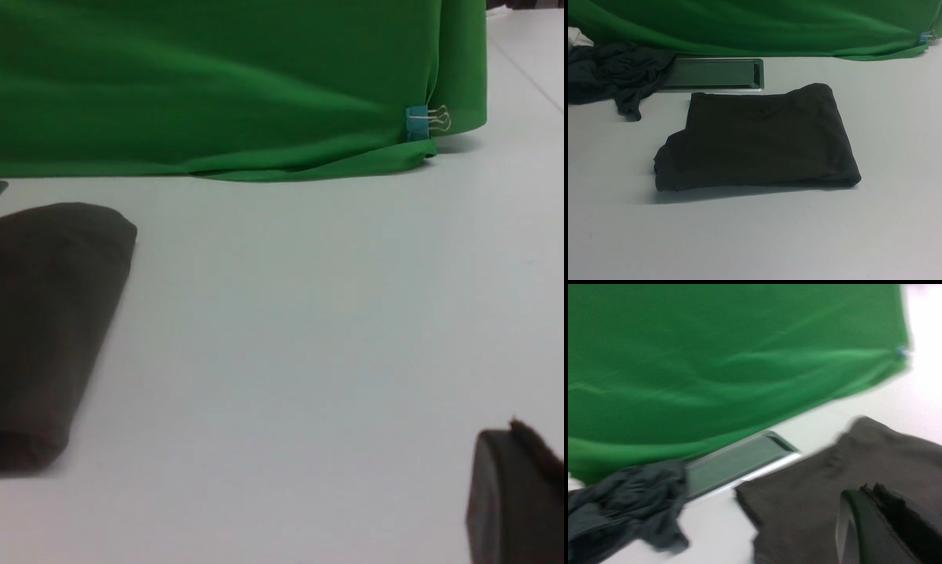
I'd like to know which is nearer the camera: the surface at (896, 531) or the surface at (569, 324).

surface at (896, 531)

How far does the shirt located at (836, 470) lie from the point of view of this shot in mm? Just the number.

596

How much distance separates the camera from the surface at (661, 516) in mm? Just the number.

546

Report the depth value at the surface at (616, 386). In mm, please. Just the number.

600

